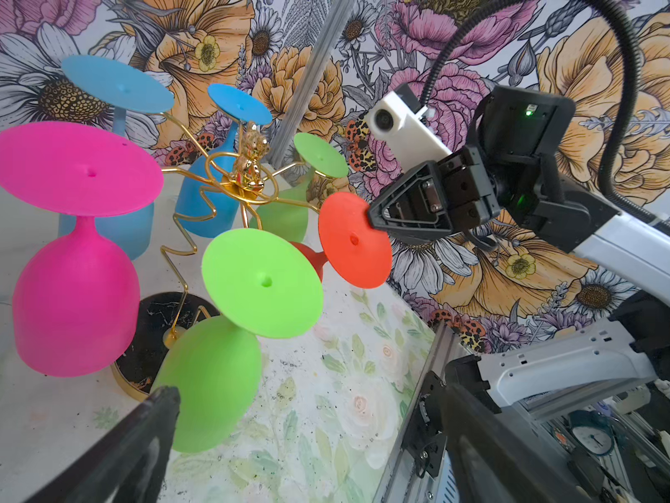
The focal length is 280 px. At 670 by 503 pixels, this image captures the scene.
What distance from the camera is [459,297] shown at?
2.695 ft

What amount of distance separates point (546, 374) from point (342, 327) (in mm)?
338

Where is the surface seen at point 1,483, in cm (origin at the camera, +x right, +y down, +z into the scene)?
(-31.1, 20.2, 24.2)

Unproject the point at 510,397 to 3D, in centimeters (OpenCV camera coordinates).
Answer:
(26.7, 21.0, 47.0)

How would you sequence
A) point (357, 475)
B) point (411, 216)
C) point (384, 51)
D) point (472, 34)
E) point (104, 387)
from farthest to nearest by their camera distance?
point (384, 51) → point (472, 34) → point (357, 475) → point (104, 387) → point (411, 216)

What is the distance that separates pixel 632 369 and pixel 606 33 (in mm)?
550

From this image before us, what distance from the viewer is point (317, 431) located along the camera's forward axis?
1.458 ft

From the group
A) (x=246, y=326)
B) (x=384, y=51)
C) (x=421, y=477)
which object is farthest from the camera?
(x=384, y=51)

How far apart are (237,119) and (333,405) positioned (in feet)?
1.427

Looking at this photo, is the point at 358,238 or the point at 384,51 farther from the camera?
the point at 384,51

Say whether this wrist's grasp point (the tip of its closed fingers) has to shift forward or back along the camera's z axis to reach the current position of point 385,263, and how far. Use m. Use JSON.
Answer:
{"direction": "forward", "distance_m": 0.137}

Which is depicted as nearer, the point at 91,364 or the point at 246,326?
the point at 246,326

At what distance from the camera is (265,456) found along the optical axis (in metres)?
0.381

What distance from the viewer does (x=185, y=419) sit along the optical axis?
0.195m

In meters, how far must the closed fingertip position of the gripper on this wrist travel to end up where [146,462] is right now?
0.049

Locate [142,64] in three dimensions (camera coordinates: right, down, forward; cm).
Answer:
(-35.4, -32.0, 47.6)

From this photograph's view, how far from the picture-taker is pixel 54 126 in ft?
0.481

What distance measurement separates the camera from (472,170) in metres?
0.251

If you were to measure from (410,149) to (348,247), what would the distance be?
13.8 cm

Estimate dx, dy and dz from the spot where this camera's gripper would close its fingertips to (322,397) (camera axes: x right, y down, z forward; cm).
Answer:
(-1.5, 18.2, 38.8)

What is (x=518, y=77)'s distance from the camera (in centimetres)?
63.0

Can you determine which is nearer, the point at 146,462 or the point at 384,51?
the point at 146,462

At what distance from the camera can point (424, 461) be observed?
0.506 meters

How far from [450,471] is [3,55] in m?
0.920

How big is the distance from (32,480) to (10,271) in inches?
9.69

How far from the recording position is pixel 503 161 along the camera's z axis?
0.304m

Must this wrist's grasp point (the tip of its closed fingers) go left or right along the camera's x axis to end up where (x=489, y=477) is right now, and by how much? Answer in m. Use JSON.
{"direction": "right", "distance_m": 0.050}
